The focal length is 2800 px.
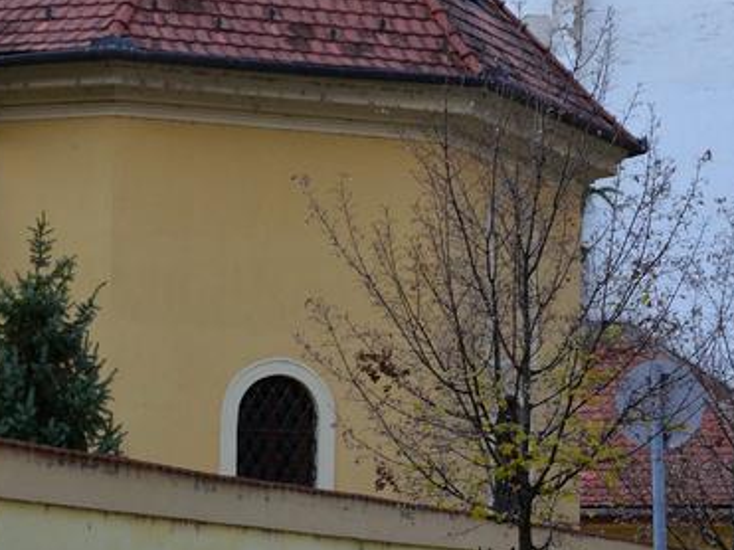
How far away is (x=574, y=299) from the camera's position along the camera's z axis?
95.8 feet

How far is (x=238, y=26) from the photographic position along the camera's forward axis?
26.3 meters

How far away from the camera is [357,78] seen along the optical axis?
26.2 metres

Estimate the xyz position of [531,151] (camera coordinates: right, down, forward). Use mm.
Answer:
(1287, -970, 21958)

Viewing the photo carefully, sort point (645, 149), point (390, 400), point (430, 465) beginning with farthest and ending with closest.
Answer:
point (645, 149) → point (390, 400) → point (430, 465)

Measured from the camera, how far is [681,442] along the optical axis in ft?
79.4

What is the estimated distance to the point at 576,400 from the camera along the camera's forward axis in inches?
703

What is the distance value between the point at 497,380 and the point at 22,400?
17.9 ft

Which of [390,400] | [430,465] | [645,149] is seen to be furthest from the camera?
[645,149]

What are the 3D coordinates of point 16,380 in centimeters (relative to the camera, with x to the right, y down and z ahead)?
(-265, 80, 2140)

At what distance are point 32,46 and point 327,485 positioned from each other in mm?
4931

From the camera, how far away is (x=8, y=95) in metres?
26.4

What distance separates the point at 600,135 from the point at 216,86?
452 cm

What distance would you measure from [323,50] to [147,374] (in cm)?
348

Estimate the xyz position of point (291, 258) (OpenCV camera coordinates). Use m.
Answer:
(-0.70, -0.16, 26.20)

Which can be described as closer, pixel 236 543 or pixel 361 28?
pixel 236 543

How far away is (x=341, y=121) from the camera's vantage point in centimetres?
2653

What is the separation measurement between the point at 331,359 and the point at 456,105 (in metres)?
2.66

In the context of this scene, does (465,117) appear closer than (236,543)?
No

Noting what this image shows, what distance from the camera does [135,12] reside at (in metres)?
26.0

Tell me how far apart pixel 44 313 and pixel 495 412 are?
5201 mm

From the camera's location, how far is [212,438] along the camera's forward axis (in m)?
26.0

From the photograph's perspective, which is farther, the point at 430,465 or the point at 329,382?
the point at 329,382
